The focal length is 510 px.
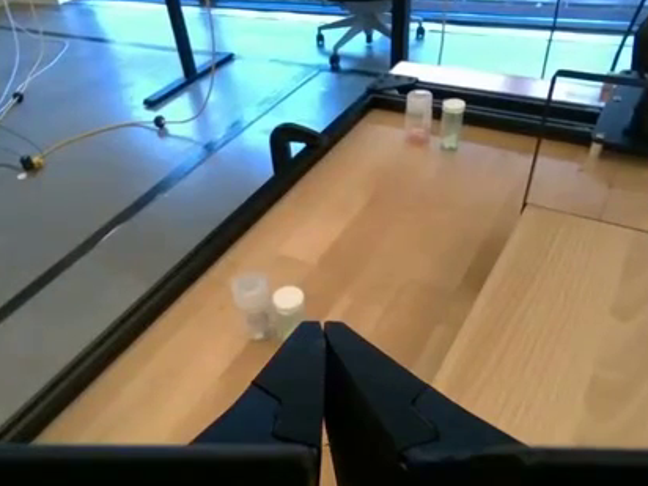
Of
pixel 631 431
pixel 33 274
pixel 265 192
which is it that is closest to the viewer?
pixel 631 431

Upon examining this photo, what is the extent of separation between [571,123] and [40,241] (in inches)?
80.49

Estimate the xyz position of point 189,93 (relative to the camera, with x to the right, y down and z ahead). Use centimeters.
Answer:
(-82.3, -90.8, 307.1)

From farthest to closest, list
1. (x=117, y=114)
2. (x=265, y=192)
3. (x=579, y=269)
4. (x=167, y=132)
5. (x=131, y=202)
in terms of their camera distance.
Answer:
(x=117, y=114)
(x=167, y=132)
(x=131, y=202)
(x=265, y=192)
(x=579, y=269)

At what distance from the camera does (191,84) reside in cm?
317.1

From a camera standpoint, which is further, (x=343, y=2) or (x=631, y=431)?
(x=343, y=2)

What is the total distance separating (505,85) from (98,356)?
0.68 m

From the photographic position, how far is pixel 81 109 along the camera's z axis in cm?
300.0

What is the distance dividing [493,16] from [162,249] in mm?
2651

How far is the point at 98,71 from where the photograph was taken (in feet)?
11.29

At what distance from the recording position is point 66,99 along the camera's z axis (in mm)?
3117

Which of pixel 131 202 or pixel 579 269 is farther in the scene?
pixel 131 202

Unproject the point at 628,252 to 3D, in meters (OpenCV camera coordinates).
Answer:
(0.262, 0.009, 0.466)

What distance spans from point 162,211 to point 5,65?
102.55 inches

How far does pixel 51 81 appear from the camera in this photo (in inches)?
133.46

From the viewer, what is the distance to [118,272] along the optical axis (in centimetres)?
186.5

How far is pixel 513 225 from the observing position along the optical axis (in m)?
0.57

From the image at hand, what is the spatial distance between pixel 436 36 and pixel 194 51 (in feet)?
5.34

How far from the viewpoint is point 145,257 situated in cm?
192.9

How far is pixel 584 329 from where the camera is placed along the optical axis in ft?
1.33

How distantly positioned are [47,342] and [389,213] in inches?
58.08

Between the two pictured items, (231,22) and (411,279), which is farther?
(231,22)

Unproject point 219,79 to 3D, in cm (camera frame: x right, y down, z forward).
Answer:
(-66.2, -102.4, 318.7)
